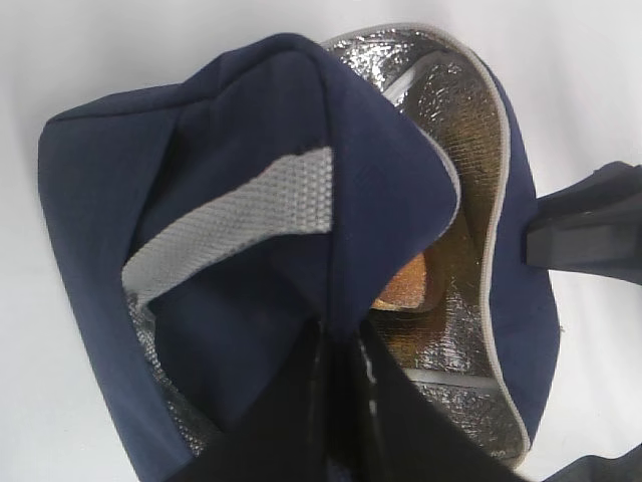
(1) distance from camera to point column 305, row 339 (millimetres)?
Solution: About 113 millimetres.
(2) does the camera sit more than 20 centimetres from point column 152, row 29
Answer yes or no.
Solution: Yes.
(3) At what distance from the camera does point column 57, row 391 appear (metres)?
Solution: About 0.328 metres.
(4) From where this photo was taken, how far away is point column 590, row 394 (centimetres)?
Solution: About 51.2 centimetres.
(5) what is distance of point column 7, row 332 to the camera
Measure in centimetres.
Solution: About 31.8 centimetres.
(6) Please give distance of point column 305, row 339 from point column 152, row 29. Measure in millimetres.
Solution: About 329 millimetres.
